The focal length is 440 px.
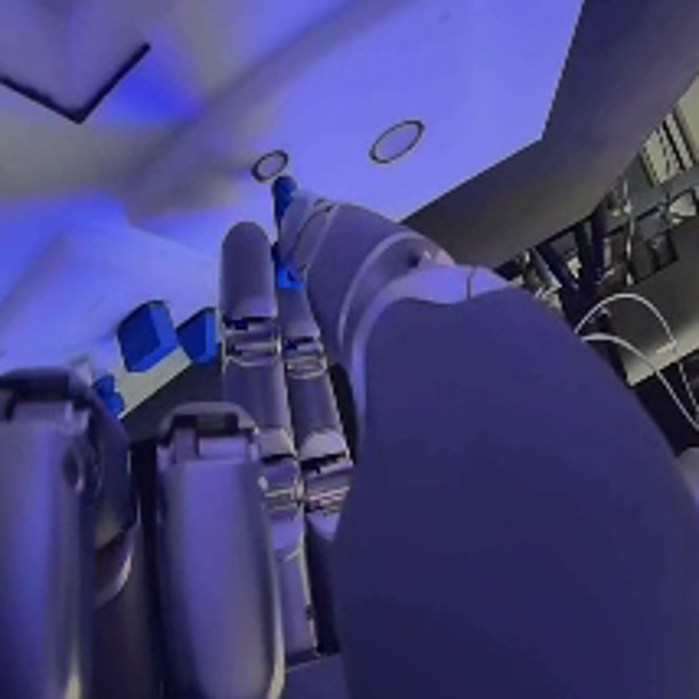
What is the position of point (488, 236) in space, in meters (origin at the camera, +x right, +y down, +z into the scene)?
(0.137, -0.092, 0.421)

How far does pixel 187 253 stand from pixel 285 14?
0.298 feet

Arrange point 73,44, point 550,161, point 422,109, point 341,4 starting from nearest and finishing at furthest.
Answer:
point 73,44 < point 341,4 < point 422,109 < point 550,161

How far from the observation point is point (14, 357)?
0.498 feet

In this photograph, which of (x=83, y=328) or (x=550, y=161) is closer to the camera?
(x=83, y=328)

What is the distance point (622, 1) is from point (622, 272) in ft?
4.427

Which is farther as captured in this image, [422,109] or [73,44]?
[422,109]

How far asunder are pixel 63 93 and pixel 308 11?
0.058 meters

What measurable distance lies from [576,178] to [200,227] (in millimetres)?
355

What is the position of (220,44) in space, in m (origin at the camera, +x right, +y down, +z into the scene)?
(-0.030, -0.056, 0.091)

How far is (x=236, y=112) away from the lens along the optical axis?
0.364 ft

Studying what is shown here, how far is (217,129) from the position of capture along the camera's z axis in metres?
0.112

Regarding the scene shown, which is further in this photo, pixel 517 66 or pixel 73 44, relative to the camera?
pixel 517 66

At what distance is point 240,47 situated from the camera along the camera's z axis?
0.309 ft

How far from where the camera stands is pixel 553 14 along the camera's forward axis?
13.2 centimetres

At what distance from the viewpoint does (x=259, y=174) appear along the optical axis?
140 mm

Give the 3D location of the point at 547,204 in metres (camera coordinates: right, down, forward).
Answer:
(0.199, -0.122, 0.411)

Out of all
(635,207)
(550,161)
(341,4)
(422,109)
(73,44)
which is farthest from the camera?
(635,207)

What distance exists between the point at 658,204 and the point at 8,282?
1535 millimetres

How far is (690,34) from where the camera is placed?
0.179 meters

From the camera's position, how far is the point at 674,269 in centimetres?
118.7

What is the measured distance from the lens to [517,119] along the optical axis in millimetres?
201

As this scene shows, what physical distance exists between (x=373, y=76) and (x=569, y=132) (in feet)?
0.652
